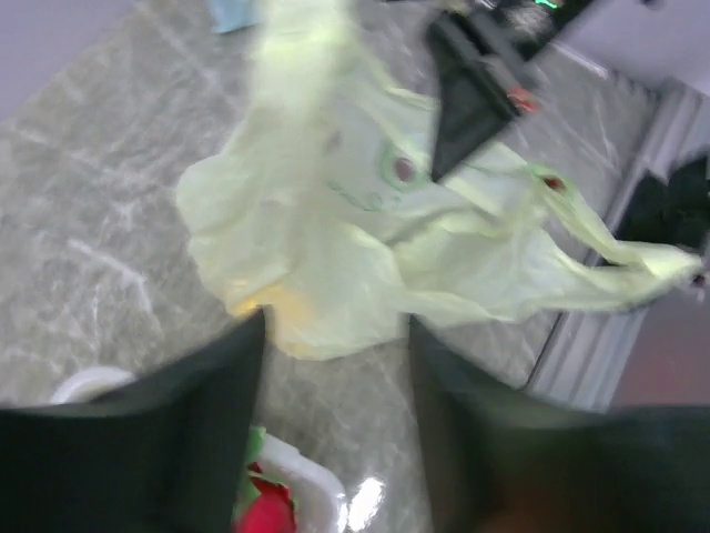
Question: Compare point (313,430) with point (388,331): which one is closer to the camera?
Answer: Point (388,331) is closest.

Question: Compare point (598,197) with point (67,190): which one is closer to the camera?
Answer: Point (67,190) is closest.

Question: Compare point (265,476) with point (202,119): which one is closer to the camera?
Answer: Point (265,476) is closest.

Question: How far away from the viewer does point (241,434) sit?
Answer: Around 107 millimeters.

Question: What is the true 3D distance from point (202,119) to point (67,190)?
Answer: 182 millimeters

